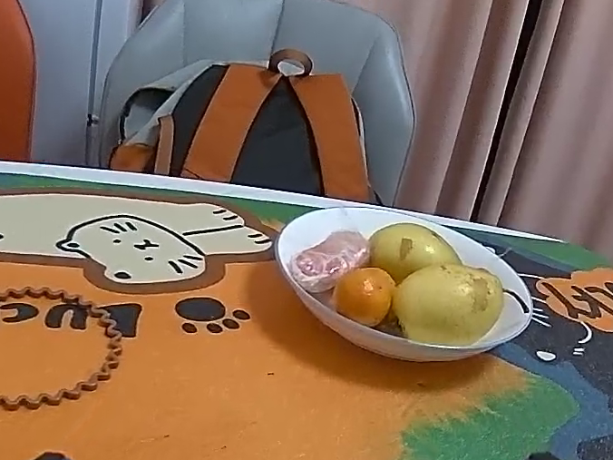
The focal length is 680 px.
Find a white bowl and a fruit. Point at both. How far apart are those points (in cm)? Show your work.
White bowl: pixel (404, 346), depth ≈ 43.9 cm
Fruit: pixel (450, 301), depth ≈ 43.7 cm
Difference in the image plane ≈ 4.2 cm
Depth difference = 43.9 − 43.7 = 0.2 cm
Total distance = √(difference in the image plane² + depth difference²) = √(4.2² + 0.2²) = 4.2 cm
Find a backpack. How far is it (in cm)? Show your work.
Location: (268, 125)
Edges: (130, 99), (360, 130)
Apparent span = √((360 − 130)² + (130 − 99)²) = 232 px
True span ≈ 33.6 cm
Depth = focal length × true span ÷ apparent span = 680 × 33.6 ÷ 232 = 98.5 cm
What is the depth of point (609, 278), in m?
0.679
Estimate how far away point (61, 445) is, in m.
0.351
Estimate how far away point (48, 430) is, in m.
0.359
